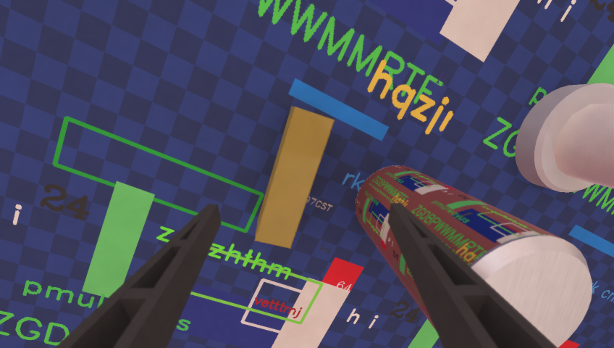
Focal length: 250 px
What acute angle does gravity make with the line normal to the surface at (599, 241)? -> about 0°
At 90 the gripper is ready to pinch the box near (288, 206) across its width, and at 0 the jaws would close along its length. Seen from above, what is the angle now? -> about 72°
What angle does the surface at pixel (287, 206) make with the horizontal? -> about 0°
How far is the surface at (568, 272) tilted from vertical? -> about 90°
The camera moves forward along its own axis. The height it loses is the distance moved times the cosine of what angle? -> about 17°
